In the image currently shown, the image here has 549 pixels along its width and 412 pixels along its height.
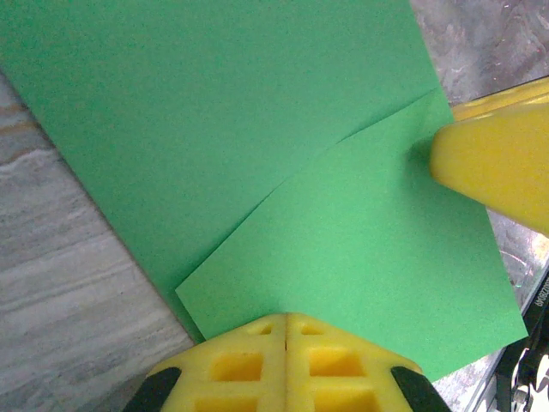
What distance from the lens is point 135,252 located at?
0.212ft

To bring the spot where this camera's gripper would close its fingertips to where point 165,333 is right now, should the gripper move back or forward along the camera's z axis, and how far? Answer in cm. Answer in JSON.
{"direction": "back", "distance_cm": 2.0}

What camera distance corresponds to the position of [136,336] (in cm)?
6.8

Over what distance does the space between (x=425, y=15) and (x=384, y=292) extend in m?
0.10

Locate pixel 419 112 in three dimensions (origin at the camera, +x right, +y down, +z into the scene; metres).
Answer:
(0.043, -0.029, 0.101)

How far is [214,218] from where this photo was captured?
0.07m

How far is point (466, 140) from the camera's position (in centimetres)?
8.6

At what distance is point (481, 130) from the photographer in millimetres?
83

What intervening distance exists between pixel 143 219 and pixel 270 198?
0.097 ft

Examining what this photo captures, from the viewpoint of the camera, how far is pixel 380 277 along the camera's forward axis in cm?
10.3

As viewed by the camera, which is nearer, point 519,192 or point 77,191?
point 77,191

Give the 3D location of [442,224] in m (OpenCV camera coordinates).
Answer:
(0.054, 0.006, 0.110)

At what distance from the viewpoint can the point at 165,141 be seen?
6.3cm

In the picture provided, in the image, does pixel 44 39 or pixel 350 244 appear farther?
pixel 350 244

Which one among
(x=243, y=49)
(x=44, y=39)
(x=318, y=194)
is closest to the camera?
(x=44, y=39)

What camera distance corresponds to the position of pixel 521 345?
0.27 meters

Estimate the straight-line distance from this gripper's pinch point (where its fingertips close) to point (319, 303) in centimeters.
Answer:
1.3

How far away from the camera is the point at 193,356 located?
0.07 meters

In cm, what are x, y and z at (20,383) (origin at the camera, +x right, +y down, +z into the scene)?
(-4.4, 3.0, 5.7)

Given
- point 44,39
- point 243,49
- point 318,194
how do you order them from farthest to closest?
point 318,194
point 243,49
point 44,39

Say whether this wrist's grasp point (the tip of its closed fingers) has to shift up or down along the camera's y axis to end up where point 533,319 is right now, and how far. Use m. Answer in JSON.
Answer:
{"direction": "down", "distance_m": 0.062}

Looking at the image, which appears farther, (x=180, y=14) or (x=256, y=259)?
(x=256, y=259)

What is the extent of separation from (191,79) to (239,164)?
0.78 inches

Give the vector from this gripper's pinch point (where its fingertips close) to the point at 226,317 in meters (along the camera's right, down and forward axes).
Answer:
(-0.014, -0.009, -0.014)

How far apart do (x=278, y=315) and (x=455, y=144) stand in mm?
65

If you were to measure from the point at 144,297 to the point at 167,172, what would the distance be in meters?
0.03

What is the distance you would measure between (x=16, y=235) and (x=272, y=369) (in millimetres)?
49
